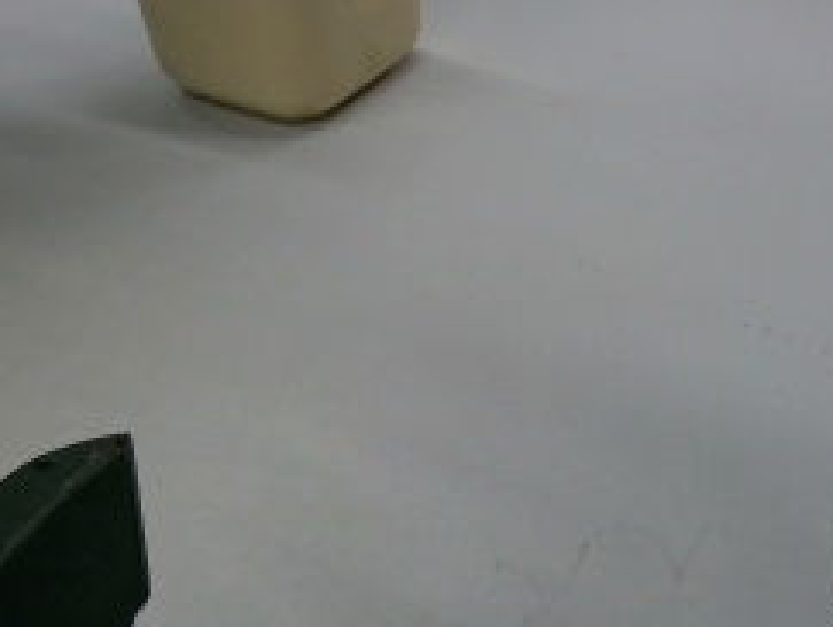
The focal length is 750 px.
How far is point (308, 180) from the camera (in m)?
0.243
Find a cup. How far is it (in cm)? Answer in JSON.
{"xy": [280, 49], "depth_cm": 23.8}
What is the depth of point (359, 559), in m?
0.151
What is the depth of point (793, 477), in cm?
15.6
